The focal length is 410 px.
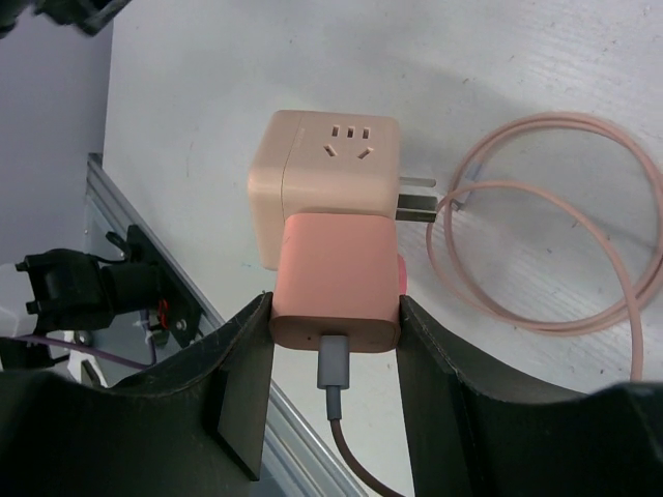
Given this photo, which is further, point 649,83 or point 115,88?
point 115,88

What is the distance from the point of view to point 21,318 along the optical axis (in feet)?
1.288

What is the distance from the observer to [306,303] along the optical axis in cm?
12.6

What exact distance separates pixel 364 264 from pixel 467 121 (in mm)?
146

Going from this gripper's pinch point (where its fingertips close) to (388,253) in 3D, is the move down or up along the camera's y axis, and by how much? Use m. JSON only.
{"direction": "up", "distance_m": 0.019}

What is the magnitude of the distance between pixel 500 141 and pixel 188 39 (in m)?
0.366

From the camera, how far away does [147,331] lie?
580 millimetres

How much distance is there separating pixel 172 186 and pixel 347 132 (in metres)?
0.393

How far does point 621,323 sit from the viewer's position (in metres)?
0.198

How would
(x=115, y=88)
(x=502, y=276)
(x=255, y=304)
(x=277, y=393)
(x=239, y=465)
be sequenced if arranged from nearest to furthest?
(x=239, y=465)
(x=255, y=304)
(x=502, y=276)
(x=277, y=393)
(x=115, y=88)

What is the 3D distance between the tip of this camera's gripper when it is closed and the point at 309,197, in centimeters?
4.0

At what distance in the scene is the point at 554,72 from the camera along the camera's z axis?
203 millimetres

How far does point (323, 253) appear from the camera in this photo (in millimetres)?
138

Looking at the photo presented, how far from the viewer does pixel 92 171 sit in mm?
668

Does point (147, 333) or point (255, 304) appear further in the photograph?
point (147, 333)

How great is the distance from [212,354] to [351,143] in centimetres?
10.2

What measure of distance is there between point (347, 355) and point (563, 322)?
0.469 feet

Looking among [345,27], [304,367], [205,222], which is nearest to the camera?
[345,27]

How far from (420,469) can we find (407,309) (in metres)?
0.044

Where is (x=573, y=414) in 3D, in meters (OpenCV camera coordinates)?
(0.024, 0.016, 0.041)

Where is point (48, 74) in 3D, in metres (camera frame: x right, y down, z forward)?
(-0.412, -0.256, 0.569)

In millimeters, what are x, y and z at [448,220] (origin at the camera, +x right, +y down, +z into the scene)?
(67, -22, 253)

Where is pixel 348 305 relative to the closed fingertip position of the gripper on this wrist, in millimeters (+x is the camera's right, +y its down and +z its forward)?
(4, -2, -23)

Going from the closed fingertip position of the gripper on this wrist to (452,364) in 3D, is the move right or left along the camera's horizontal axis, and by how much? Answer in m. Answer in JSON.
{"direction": "right", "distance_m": 0.024}

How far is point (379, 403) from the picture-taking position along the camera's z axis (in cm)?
31.2

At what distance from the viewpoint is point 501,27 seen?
0.715ft
